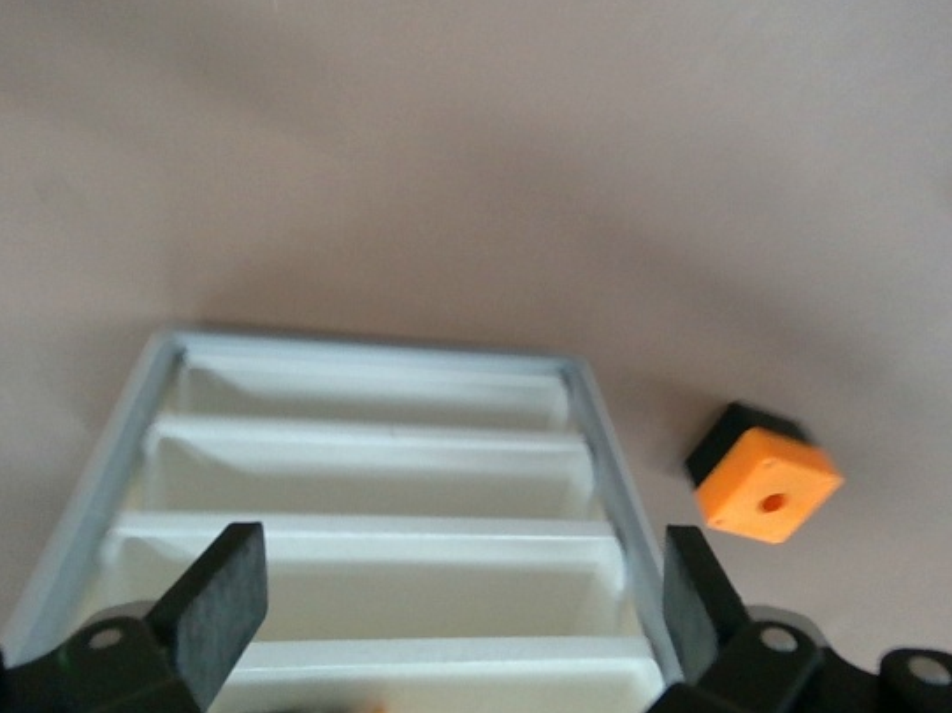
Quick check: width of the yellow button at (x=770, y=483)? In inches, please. 3.5 inches
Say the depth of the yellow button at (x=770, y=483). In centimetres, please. 49.3 centimetres
